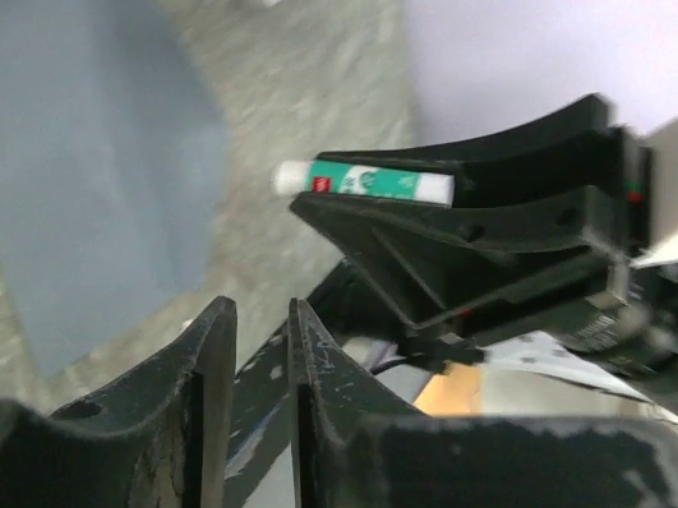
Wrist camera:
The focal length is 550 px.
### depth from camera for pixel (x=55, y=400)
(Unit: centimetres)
31.3

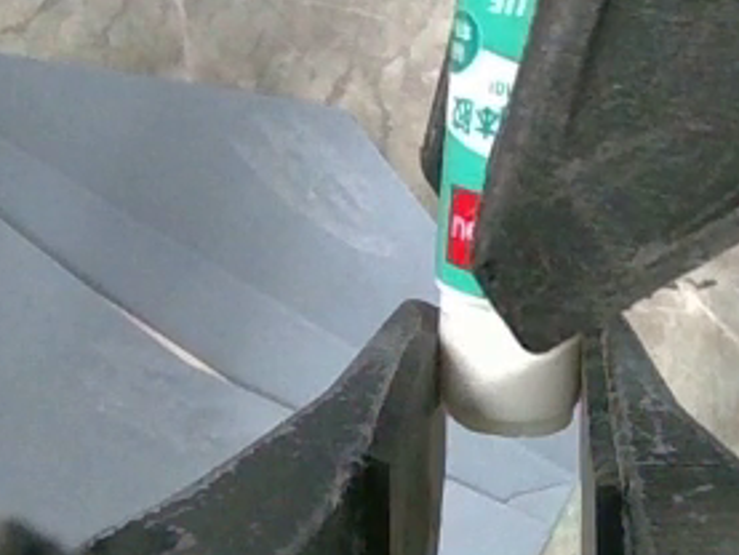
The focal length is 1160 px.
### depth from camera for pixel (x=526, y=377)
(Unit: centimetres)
11.4

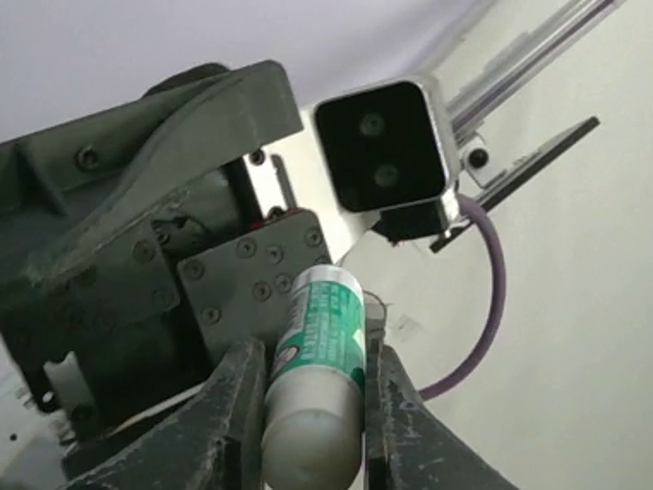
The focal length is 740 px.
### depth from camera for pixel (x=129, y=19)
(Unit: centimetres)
73.8

